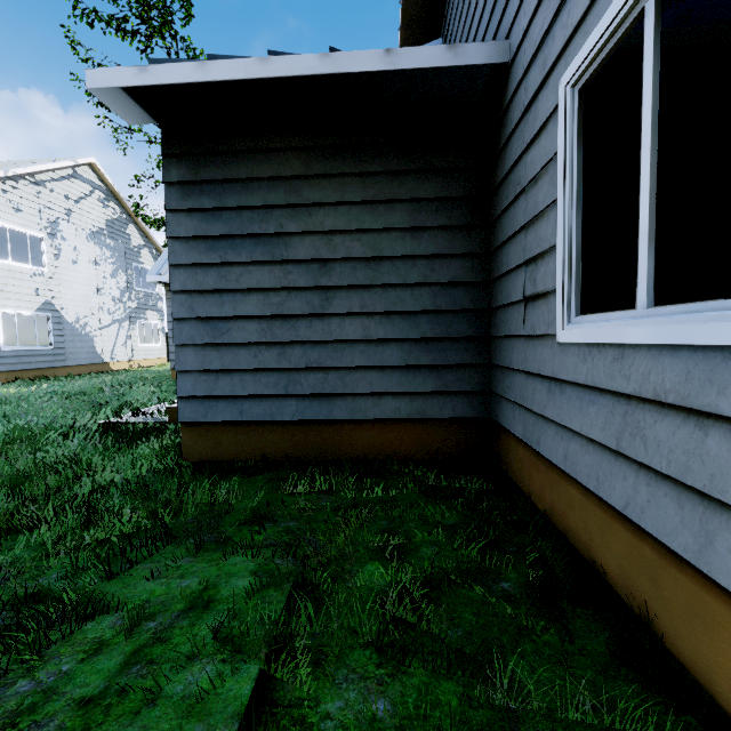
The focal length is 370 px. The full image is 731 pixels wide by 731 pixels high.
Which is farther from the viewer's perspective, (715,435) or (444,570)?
(444,570)

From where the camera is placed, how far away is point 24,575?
1.98 metres

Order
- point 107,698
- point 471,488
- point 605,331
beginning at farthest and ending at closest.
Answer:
point 471,488 → point 605,331 → point 107,698

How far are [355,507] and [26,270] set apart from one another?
17096 mm

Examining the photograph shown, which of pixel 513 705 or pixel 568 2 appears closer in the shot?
pixel 513 705

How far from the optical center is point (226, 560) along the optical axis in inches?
80.0

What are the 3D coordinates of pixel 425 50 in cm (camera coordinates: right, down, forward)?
(45, -236, 274)

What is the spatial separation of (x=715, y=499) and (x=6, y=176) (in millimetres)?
19251

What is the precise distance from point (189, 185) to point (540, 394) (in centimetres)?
348

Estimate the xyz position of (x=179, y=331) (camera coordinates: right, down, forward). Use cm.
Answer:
(-177, -32, 348)

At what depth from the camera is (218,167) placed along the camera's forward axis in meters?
3.35

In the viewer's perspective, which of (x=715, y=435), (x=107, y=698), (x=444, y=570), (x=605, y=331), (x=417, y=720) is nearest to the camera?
(x=715, y=435)

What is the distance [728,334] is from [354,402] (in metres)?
2.70

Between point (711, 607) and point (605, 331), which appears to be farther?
point (605, 331)

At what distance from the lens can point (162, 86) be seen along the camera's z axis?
113 inches

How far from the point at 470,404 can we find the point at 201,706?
2.77 metres

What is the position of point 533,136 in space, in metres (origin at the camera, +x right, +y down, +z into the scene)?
(1.07, -1.45, 2.32)

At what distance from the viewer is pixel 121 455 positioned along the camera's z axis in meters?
4.12

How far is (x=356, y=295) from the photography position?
11.1 ft

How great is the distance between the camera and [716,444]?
1.09m

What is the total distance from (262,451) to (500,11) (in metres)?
4.22

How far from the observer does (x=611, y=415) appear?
1.59m

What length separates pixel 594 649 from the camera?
140 cm
